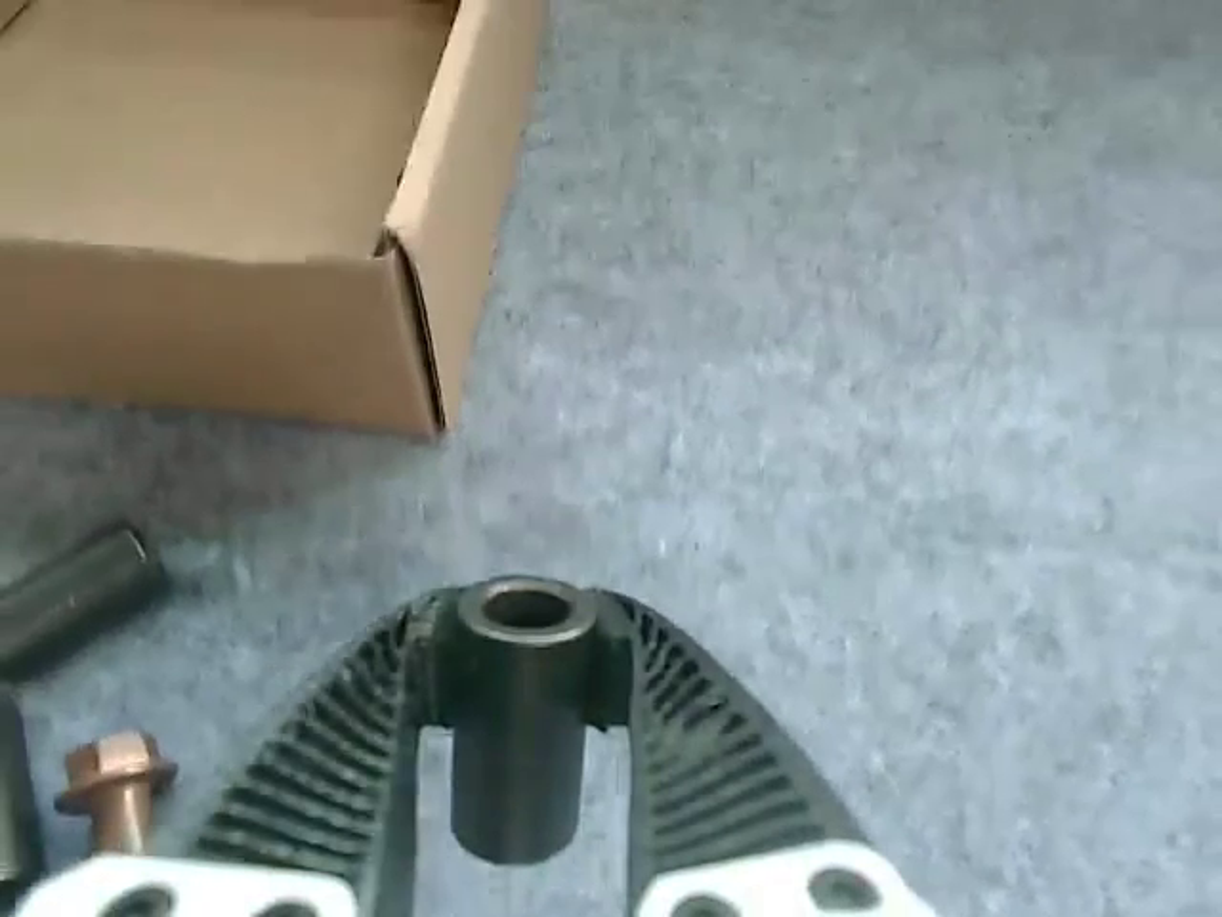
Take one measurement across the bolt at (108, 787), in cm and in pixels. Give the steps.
Physical size: about 1.6 cm
Endpoints: (66, 771), (151, 805)
Apparent size = sqrt((151 - 66)^2 + (805 - 771)^2) = 92 px
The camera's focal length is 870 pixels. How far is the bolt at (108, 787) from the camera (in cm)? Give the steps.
Depth = focal length * physical size / apparent size = 870 * 1.6 / 92 = 15.1 cm
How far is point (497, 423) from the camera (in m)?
0.21
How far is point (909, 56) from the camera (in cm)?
30.2
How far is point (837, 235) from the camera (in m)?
0.25
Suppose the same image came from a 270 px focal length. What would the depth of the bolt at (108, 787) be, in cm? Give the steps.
Depth = focal length * physical size / apparent size = 270 * 1.6 / 92 = 4.7 cm
